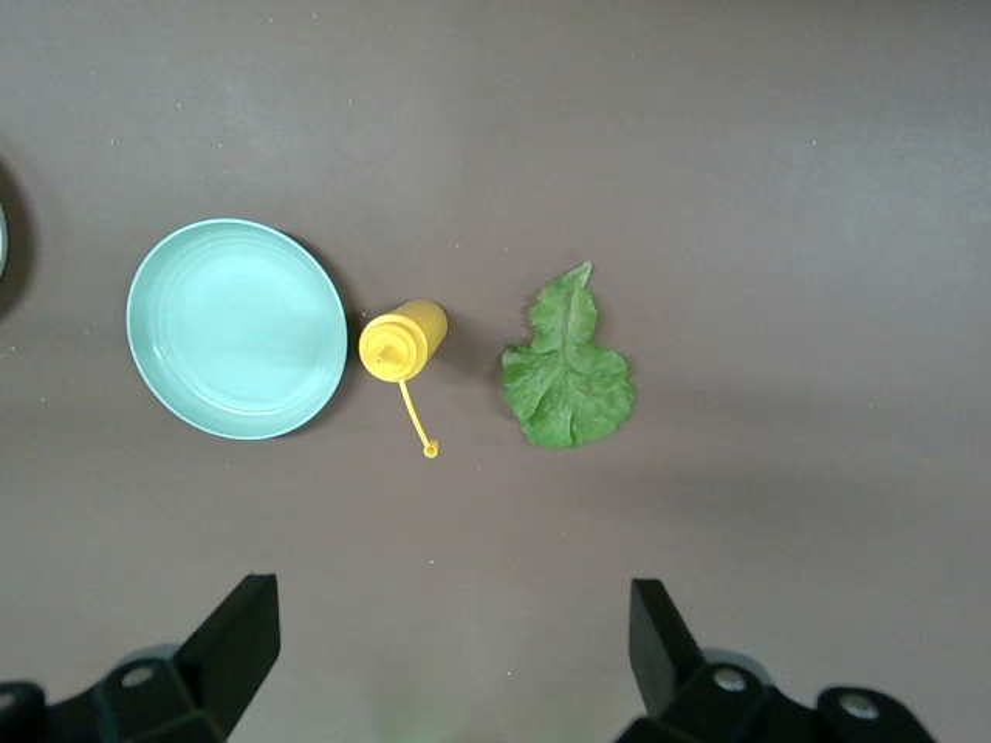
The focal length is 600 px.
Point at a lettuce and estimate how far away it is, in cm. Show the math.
Position in the image: (569, 367)
Edge pixels: (536, 299), (589, 441)
Size in the image = √((589 − 536)² + (441 − 299)²) = 152 px
Actual size ≈ 14.2 cm
Depth = focal length × actual size / size in the image = 600 × 14.2 / 152 = 56.1 cm
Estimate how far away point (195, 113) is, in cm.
51.2
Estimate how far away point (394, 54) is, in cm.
49.8
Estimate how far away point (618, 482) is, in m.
0.579
